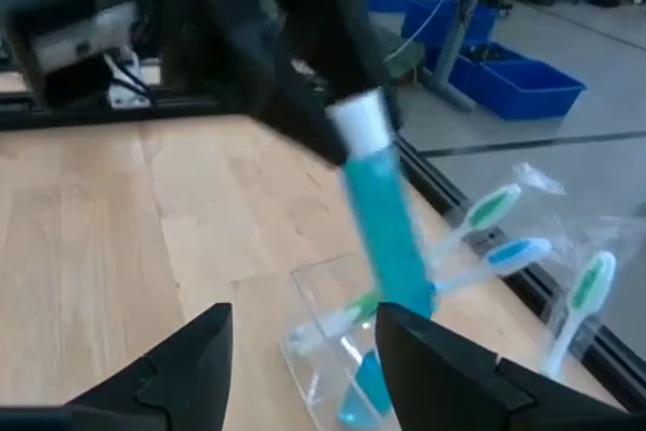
The true width of the white cap is 2 centimeters.
